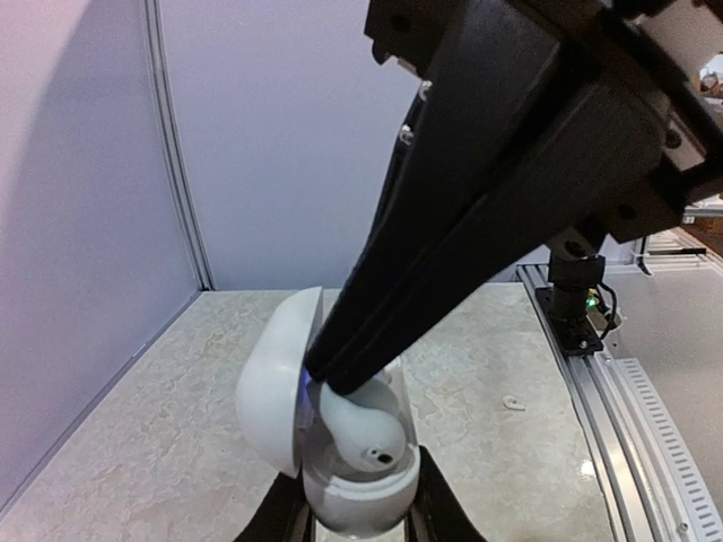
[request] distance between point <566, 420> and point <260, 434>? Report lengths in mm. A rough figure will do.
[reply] The distance is about 454 mm.
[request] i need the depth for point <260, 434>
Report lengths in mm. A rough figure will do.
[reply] It's roughly 64 mm from the lens.
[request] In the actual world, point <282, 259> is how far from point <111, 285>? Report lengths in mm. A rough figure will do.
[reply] About 384 mm.
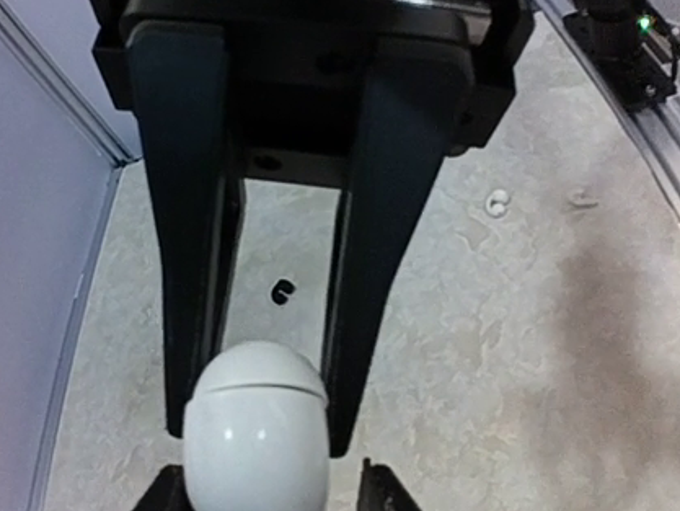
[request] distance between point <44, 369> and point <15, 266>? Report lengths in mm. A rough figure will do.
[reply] The distance is about 142 mm.
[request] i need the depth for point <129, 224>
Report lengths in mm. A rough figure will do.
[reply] It's roughly 768 mm from the lens.
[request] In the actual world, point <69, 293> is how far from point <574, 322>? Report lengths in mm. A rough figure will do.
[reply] About 654 mm.
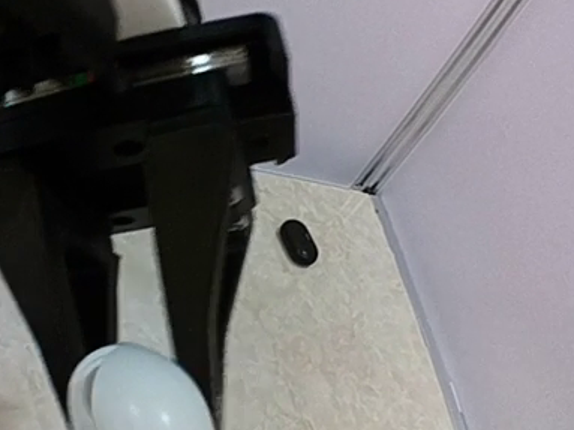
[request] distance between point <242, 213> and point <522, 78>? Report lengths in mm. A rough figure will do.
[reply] The distance is about 638 mm.
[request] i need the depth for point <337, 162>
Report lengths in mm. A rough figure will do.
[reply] It's roughly 841 mm from the lens.
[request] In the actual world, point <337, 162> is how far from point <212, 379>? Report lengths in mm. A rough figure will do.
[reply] About 747 mm.
